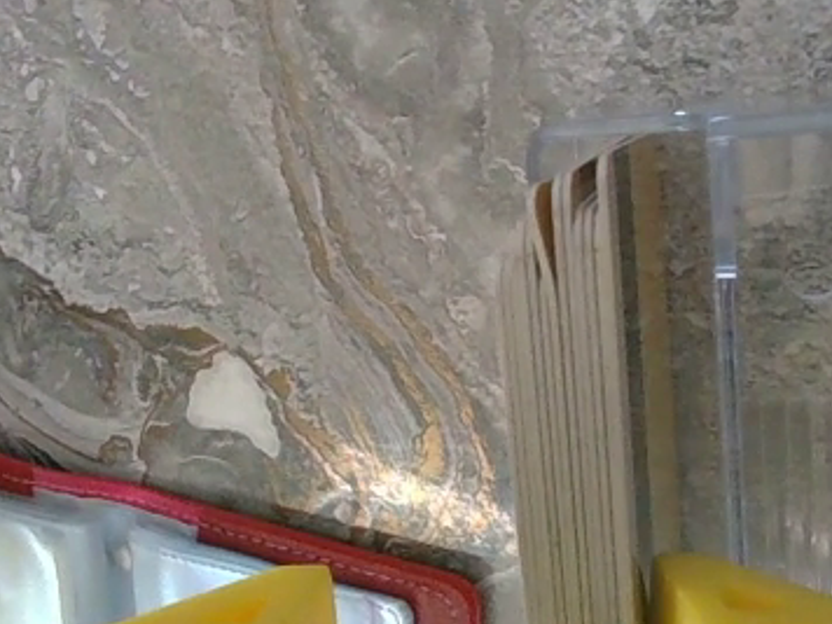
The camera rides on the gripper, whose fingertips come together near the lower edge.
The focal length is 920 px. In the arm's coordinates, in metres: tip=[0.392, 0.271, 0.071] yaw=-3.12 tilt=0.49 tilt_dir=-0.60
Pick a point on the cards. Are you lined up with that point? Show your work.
Cards: at (583, 491)
Spot straight below the gripper: (520, 566)
Offset right in the image ≈ 0.007 m
Offset up in the image ≈ 0.010 m
Image right, in the arm's axes = (cos(yaw), sin(yaw)) = (cos(-3.12), sin(-3.12)) = (-1.000, -0.022)
Image up, in the arm's axes = (-sin(yaw), cos(yaw)) = (0.022, -1.000)
Move = offset right * image right + offset up * image up = 0.007 * (-1.000, -0.022) + 0.010 * (0.022, -1.000) = (-0.007, -0.010) m
New position = tip + move = (0.392, 0.271) + (-0.007, -0.010) = (0.385, 0.261) m
Distance to move = sqrt((-0.007)^2 + (-0.010)^2) = 0.012 m
Lined up (within 0.02 m)? 0.012 < 0.02, so yes
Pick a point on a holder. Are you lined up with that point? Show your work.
Holder: at (197, 510)
Spot straight below the gripper: (520, 566)
Offset right in the image ≈ -0.083 m
Offset up in the image ≈ -0.025 m (as if seen from straight overhead; perspective puts the point's pixel above the landing spot)
Image right, in the arm's axes = (cos(yaw), sin(yaw)) = (cos(-3.12), sin(-3.12)) = (-1.000, -0.022)
Image up, in the arm's axes = (-sin(yaw), cos(yaw)) = (0.022, -1.000)
Move = offset right * image right + offset up * image up = -0.083 * (-1.000, -0.022) + (-0.025) * (0.022, -1.000) = (0.082, 0.027) m
New position = tip + move = (0.392, 0.271) + (0.082, 0.027) = (0.474, 0.298) m
Distance to move = sqrt(0.082^2 + 0.027^2) = 0.086 m
Lined up (within 0.02 m)? 0.086 >= 0.02, so no
